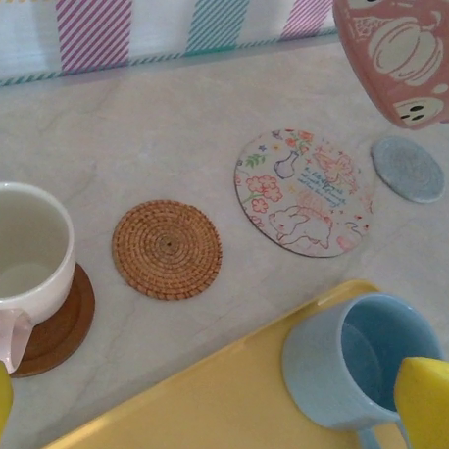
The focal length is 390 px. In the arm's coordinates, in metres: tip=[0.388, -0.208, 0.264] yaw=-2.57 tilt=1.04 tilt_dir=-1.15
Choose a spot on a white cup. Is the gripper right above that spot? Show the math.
White cup: at (2, 249)
Going straight down, the gripper lands at: (126, 445)
Error right in the picture ≈ -0.109 m
Error up in the picture ≈ 0.127 m
Picture right, in the arm's axes = (cos(yaw), sin(yaw)) = (cos(-2.57), sin(-2.57)) = (-0.841, -0.541)
Picture up, in the arm's axes = (-sin(yaw), cos(yaw)) = (0.541, -0.841)
Move = error right × picture right + error up × picture up = -0.109 × (-0.841, -0.541) + 0.127 × (0.541, -0.841) = (0.160, -0.048) m
New position = tip + move = (0.388, -0.208) + (0.160, -0.048) = (0.548, -0.256) m
Length of the move = √(0.160² + (-0.048)²) = 0.167 m
Lined up (within 0.02 m)? 0.167 ≥ 0.02, so no
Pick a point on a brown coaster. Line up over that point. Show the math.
Brown coaster: at (59, 337)
Going straight down, the gripper lands at: (126, 445)
Error right in the picture ≈ -0.061 m
Error up in the picture ≈ 0.075 m
Picture right, in the arm's axes = (cos(yaw), sin(yaw)) = (cos(-2.57), sin(-2.57)) = (-0.841, -0.541)
Picture up, in the arm's axes = (-sin(yaw), cos(yaw)) = (0.541, -0.841)
Move = error right × picture right + error up × picture up = -0.061 × (-0.841, -0.541) + 0.075 × (0.541, -0.841) = (0.092, -0.030) m
New position = tip + move = (0.388, -0.208) + (0.092, -0.030) = (0.480, -0.238) m
Length of the move = √(0.092² + (-0.030)²) = 0.097 m
Lined up before the move (within 0.02 m)? 0.097 ≥ 0.02, so no
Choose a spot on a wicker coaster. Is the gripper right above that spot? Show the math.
Wicker coaster: at (168, 249)
Going straight down, the gripper lands at: (126, 445)
Error right in the picture ≈ 0.024 m
Error up in the picture ≈ 0.167 m
Picture right, in the arm's axes = (cos(yaw), sin(yaw)) = (cos(-2.57), sin(-2.57)) = (-0.841, -0.541)
Picture up, in the arm's axes = (-sin(yaw), cos(yaw)) = (0.541, -0.841)
Move = error right × picture right + error up × picture up = 0.024 × (-0.841, -0.541) + 0.167 × (0.541, -0.841) = (0.070, -0.153) m
New position = tip + move = (0.388, -0.208) + (0.070, -0.153) = (0.458, -0.361) m
Length of the move = √(0.070² + (-0.153)²) = 0.168 m
Lined up (within 0.02 m)? 0.168 ≥ 0.02, so no
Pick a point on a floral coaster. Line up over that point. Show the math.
Floral coaster: at (302, 192)
Going straight down, the gripper lands at: (126, 445)
Error right in the picture ≈ 0.179 m
Error up in the picture ≈ 0.262 m
Picture right, in the arm's axes = (cos(yaw), sin(yaw)) = (cos(-2.57), sin(-2.57)) = (-0.841, -0.541)
Picture up, in the arm's axes = (-sin(yaw), cos(yaw)) = (0.541, -0.841)
Move = error right × picture right + error up × picture up = 0.179 × (-0.841, -0.541) + 0.262 × (0.541, -0.841) = (-0.009, -0.317) m
New position = tip + move = (0.388, -0.208) + (-0.009, -0.317) = (0.379, -0.525) m
Length of the move = √((-0.009)² + (-0.317)²) = 0.317 m
Lined up before the move (within 0.02 m)? 0.317 ≥ 0.02, so no
